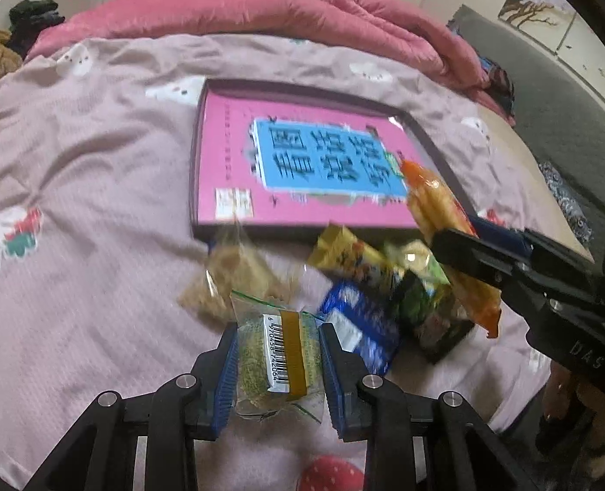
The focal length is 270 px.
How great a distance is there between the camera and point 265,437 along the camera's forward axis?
130mm

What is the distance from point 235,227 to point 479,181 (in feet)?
1.34

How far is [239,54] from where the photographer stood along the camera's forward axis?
363 millimetres

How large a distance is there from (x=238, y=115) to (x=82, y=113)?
0.20 m

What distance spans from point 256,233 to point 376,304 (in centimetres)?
10.0

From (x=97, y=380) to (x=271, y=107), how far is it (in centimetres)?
33.3

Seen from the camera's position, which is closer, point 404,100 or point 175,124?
point 175,124

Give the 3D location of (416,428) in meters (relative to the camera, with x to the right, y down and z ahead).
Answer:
(0.036, 0.054, 0.062)

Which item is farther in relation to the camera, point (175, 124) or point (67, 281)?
point (175, 124)

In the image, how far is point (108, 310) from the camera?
0.434ft

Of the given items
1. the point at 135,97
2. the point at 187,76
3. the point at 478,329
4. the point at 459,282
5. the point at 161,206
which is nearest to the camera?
the point at 459,282

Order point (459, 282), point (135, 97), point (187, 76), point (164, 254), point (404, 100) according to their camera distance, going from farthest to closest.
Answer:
point (404, 100), point (187, 76), point (135, 97), point (164, 254), point (459, 282)

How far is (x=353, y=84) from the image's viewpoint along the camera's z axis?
0.39 m

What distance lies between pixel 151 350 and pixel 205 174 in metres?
0.15

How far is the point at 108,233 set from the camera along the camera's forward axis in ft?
0.49

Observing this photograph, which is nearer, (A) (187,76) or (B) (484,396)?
(B) (484,396)

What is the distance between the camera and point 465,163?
0.37 m

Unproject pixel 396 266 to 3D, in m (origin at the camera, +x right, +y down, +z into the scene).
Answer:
(0.074, 0.016, 0.202)

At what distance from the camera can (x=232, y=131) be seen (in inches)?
10.30

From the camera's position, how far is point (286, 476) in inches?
4.77

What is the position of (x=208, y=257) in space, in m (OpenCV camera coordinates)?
(-0.057, 0.007, 0.156)

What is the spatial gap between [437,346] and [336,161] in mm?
207

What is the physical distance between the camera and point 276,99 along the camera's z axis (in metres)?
0.32
